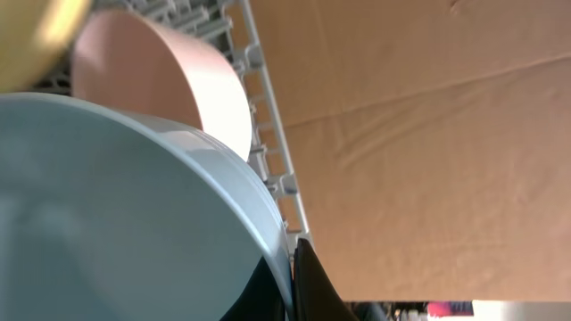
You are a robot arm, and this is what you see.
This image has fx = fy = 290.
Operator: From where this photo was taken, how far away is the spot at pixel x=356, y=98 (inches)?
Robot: Measured from the camera, the spot at pixel x=356, y=98 is 19.9 in away.
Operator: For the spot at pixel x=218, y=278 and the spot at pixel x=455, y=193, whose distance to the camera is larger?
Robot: Checking the spot at pixel x=218, y=278 against the spot at pixel x=455, y=193, the farther from the camera turns out to be the spot at pixel x=455, y=193.
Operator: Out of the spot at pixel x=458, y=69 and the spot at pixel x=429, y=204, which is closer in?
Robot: Looking at the spot at pixel x=458, y=69 and the spot at pixel x=429, y=204, what sits nearer the lens is the spot at pixel x=458, y=69.
